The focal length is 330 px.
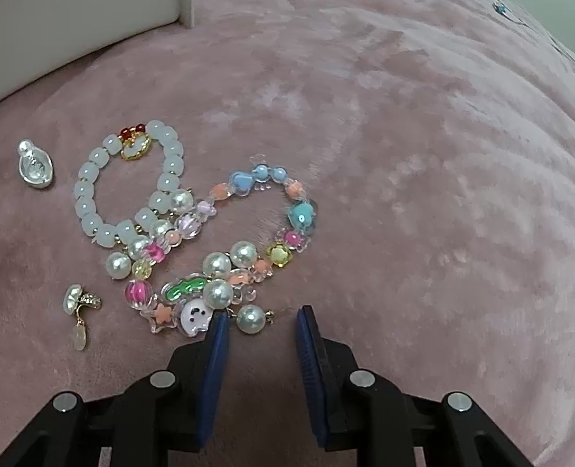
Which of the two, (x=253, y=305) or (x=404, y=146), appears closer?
(x=253, y=305)

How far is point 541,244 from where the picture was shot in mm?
146

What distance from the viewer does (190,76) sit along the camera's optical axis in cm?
17.4

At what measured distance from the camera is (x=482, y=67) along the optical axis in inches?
9.04

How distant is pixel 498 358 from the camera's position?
0.12m

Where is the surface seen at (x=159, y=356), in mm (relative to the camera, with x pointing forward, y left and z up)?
(112, 49, -48)

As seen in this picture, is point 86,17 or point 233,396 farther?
point 86,17

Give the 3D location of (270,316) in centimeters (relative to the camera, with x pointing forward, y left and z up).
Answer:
(12.3, 0.6, -3.2)

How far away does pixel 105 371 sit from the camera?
0.349ft

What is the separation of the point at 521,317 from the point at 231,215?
149 millimetres

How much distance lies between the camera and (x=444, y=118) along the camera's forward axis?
18.5 centimetres

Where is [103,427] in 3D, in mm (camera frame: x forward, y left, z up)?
(58, 43, -47)

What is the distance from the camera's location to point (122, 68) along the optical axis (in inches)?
6.77

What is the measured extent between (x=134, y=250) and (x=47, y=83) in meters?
0.16

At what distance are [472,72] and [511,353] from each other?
0.23 metres

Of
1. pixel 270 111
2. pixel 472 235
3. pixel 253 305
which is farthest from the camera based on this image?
pixel 270 111

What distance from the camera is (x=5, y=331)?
0.10 m

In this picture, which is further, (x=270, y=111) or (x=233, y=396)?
(x=270, y=111)

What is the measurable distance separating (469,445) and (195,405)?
6.5 centimetres

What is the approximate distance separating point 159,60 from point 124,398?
19.5 centimetres

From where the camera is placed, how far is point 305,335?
10.1 cm

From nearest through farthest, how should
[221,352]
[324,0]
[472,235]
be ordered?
1. [221,352]
2. [472,235]
3. [324,0]

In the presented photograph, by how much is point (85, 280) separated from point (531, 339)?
0.683 feet
